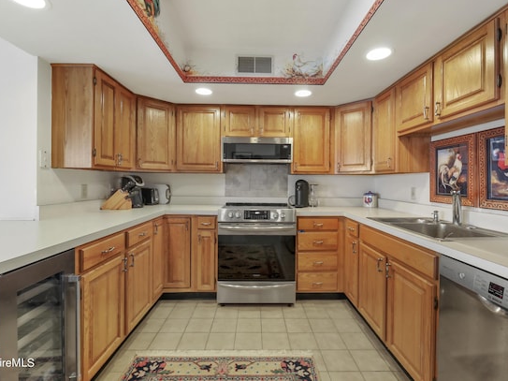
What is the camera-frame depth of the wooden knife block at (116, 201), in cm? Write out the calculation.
Edges: (100, 206), (131, 205)
Actual size across the line of sight ≈ 29.9 cm
Size in pixels = √((131 − 100)² + (206 − 205)²) = 31 px
Focal length ≈ 260 px
Depth = focal length × actual size ÷ size in pixels = 260 × 29.9 ÷ 31 = 250.8 cm
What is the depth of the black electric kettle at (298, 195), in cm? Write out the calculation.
Edges: (298, 179), (298, 208)
Actual size across the line of sight ≈ 32.8 cm
Size in pixels = 208 − 179 = 29 px
Depth = focal length × actual size ÷ size in pixels = 260 × 32.8 ÷ 29 = 294.1 cm
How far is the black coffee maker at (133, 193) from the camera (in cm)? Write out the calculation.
Edges: (132, 175), (132, 207)
Actual size across the line of sight ≈ 34.4 cm
Size in pixels = 207 − 175 = 32 px
Depth = focal length × actual size ÷ size in pixels = 260 × 34.4 ÷ 32 = 279.5 cm
